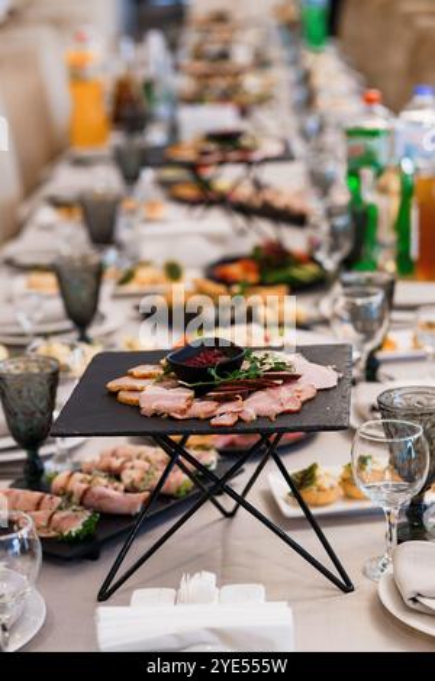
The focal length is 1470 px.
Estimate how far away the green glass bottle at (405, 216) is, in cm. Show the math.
Opposite edges: (404, 157), (404, 277)
True size ≈ 21.3 cm
Apparent size = 277 - 157 = 120 px
Distance from the camera = focal length × true size / apparent size = 1470 × 21.3 / 120 = 260.9 cm
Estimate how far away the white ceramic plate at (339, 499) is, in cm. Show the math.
Opposite edges: (267, 475), (378, 510)
True size ≈ 12.9 cm
Apparent size = √((378 - 267)² + (510 - 475)²) = 116 px
Distance from the camera = focal length × true size / apparent size = 1470 × 12.9 / 116 = 163.5 cm
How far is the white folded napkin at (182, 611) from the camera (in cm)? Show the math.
Opposite edges: (95, 613), (292, 613)
True size ≈ 17.6 cm
Apparent size = 292 - 95 = 197 px
Distance from the camera = focal length × true size / apparent size = 1470 × 17.6 / 197 = 131.3 cm
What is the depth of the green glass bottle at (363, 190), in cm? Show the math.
Opposite edges: (370, 88), (369, 270)
True size ≈ 35.1 cm
Apparent size = √((370 - 369)² + (270 - 88)²) = 182 px
Distance from the camera = focal length × true size / apparent size = 1470 × 35.1 / 182 = 283.5 cm
